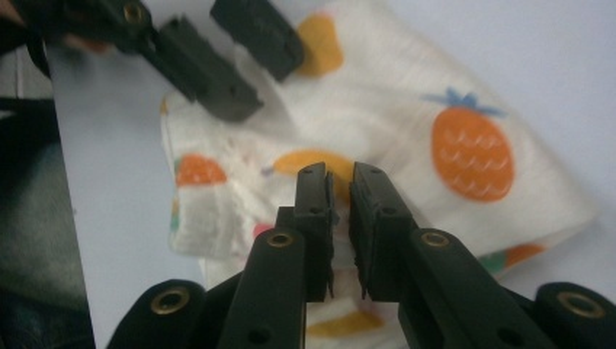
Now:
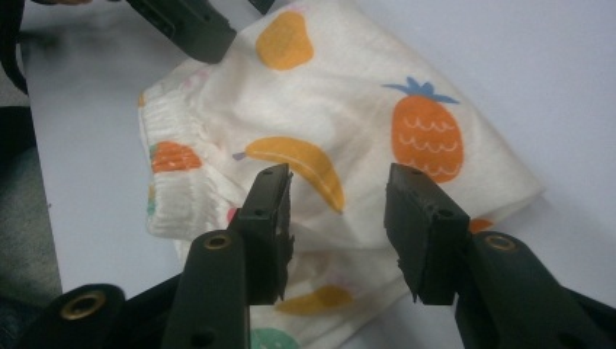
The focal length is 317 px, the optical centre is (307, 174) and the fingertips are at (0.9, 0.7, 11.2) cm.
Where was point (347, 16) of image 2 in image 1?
[380, 21]
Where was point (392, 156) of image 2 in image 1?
[434, 172]
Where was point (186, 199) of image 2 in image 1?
[211, 215]
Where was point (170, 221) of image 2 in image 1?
[194, 238]
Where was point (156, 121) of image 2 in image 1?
[180, 132]
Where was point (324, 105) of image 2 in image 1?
[357, 117]
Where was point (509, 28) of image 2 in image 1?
[556, 30]
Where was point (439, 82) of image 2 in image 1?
[482, 93]
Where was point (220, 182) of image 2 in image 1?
[246, 197]
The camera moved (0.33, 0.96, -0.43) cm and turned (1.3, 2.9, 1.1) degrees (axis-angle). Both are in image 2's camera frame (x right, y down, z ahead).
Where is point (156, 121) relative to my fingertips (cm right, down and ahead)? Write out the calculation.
Same point in image 1: (180, 132)
Lens distortion: small
Corrected for the turn = (180, 132) rotated by (-1.3, -2.9, -1.1) degrees = (161, 141)
Shift in y = 141 - 121 = 20 px
Pixels from centre = 141 - 174 = -33 px
Depth = (focal length * move down - pixels from centre * move ahead) / shift = (317 * 0.96 - (-33) * (-0.43)) / 20 = (304.32 - 14.19) / 20 = 290.13 / 20 = 14.5 cm
Right of the camera = (x - centre x) * depth / focal length = (156 - 307) * 14.5 / 317 = -6.9 cm
Down from the camera = (y - centre y) * depth / focal length = (121 - 174) * 14.5 / 317 = -2.4 cm
From the fingertips = (right, down, depth) - fingertips = (-6.9, -2.4, 14.5) - (0.9, 0.7, 11.2) = (-7.8, -3.1, 3.3) cm
Is that point where the fingertips would close? no
